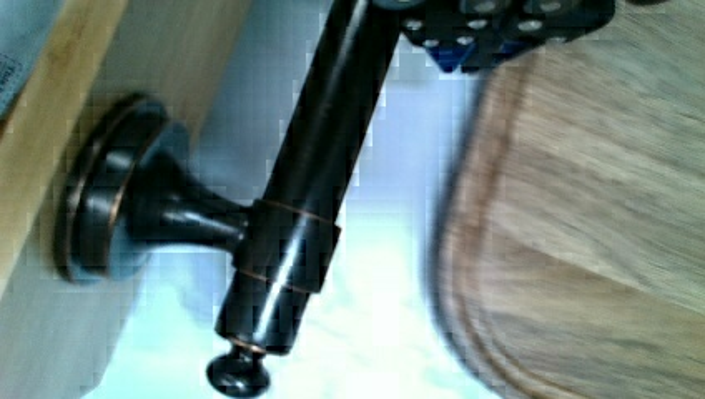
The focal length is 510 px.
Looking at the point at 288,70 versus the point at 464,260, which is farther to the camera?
the point at 288,70

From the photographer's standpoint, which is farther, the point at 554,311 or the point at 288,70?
the point at 288,70

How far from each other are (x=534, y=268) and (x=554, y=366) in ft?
0.134

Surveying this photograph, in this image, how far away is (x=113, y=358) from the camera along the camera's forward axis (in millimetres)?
214

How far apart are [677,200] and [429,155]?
0.110 metres

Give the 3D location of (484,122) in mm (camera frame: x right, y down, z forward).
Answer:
(54, -31, 224)

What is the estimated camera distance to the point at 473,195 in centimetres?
21.9

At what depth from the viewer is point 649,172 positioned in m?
0.227

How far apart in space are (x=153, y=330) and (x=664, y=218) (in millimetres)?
225

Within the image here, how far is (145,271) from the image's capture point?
0.219 m

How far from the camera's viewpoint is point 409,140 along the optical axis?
236 mm

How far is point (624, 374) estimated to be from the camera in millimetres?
215

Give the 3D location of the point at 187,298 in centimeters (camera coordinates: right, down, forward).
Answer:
(-7.4, 4.5, 21.9)

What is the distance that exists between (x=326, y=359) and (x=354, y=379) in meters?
0.015

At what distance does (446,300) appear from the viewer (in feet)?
0.701

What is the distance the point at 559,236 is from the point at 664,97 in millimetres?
81

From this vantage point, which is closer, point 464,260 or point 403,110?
point 464,260

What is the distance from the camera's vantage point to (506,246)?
217mm

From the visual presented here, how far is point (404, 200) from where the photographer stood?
23.3 cm

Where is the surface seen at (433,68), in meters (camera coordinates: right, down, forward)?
(0.034, -0.059, 0.242)

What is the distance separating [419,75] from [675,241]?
135 mm
